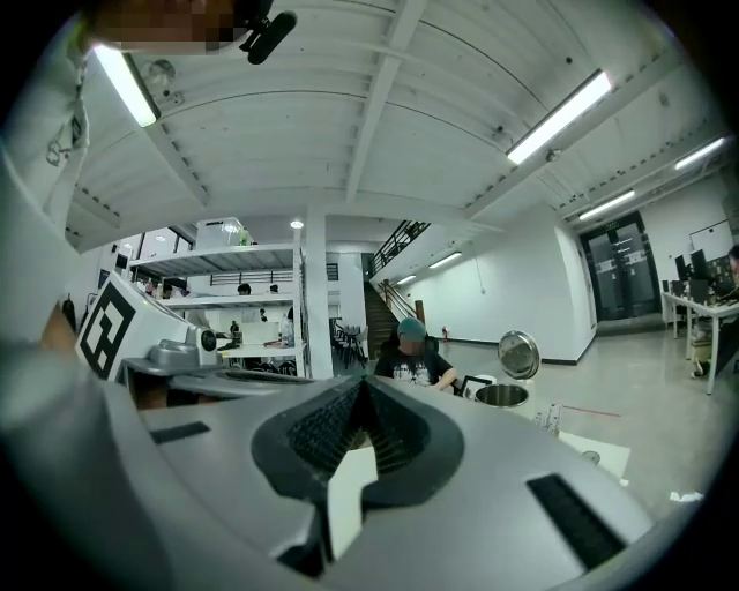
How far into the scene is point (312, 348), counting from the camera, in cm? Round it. 170
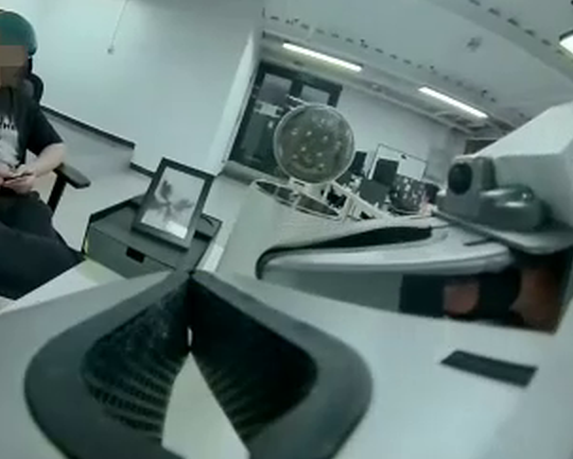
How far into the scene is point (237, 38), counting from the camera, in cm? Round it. 305
